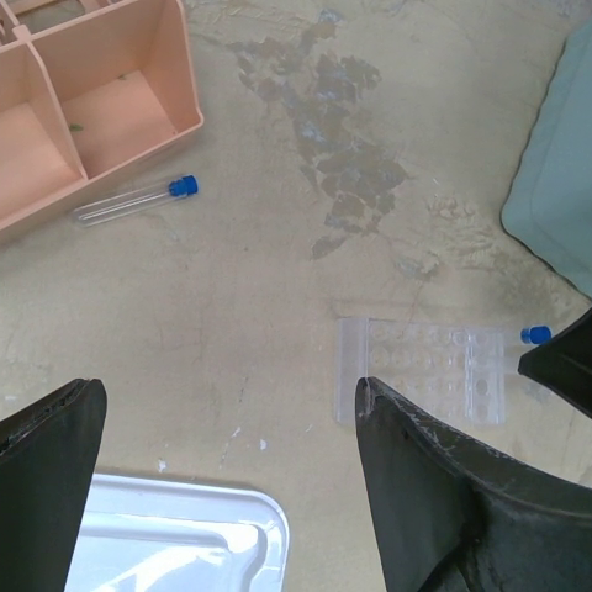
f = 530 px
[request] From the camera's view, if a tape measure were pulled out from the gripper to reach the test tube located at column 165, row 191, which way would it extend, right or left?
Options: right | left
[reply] left
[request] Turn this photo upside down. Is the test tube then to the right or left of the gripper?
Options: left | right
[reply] right
